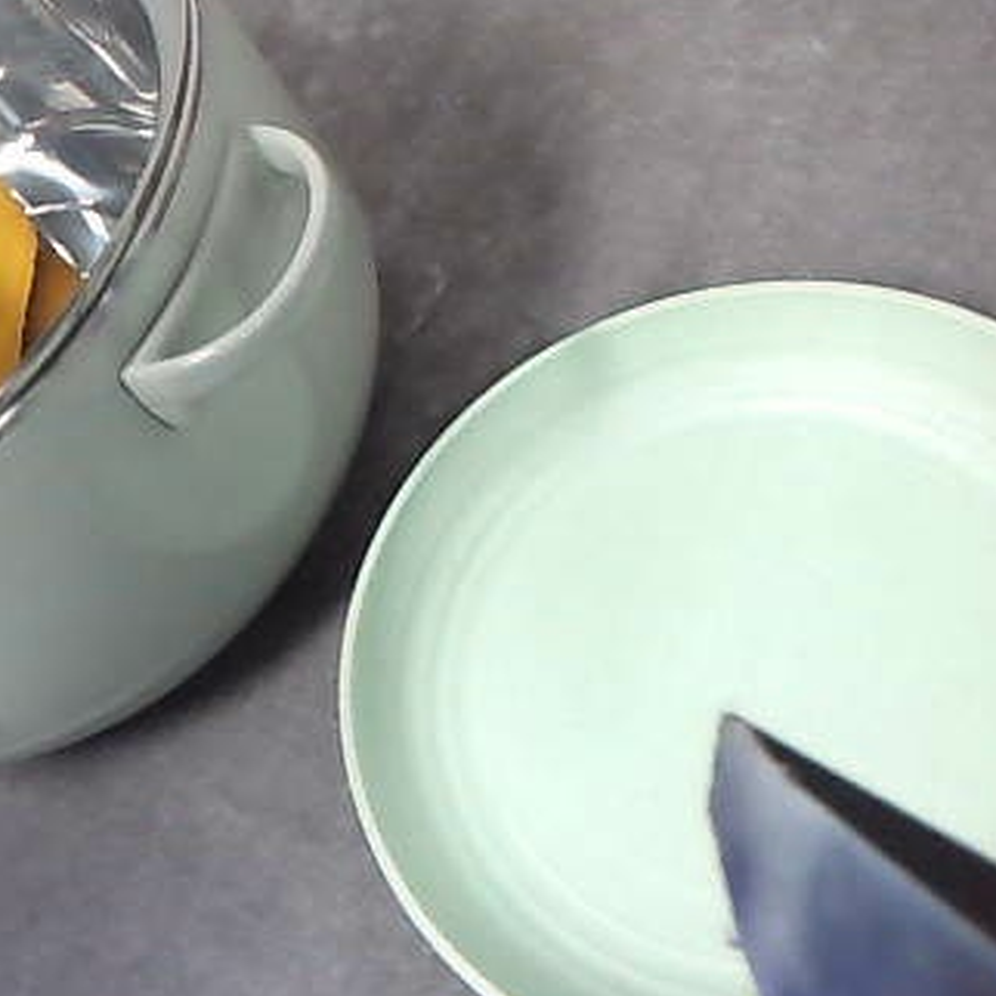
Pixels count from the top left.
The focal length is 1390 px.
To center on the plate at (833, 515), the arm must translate right.
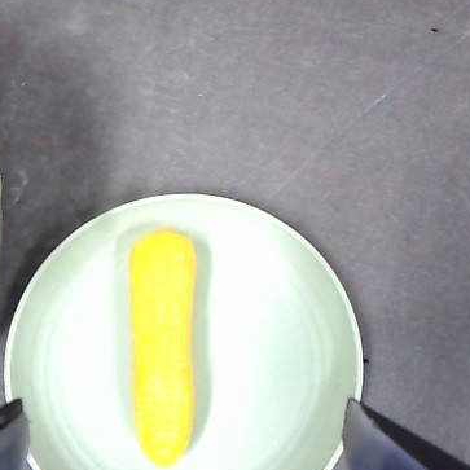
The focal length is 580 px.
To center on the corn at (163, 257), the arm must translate left.
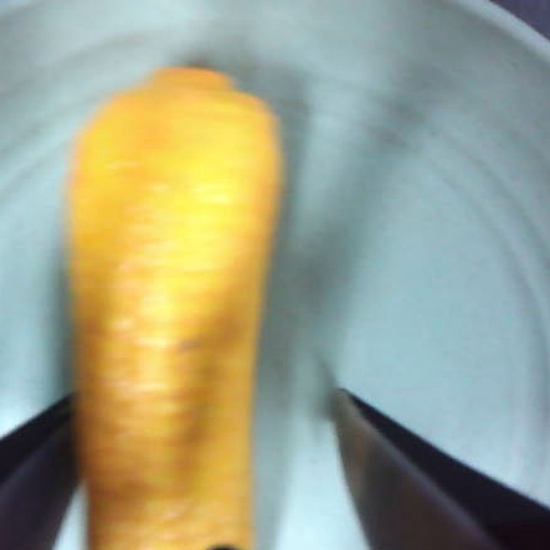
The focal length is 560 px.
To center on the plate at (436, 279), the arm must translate right.
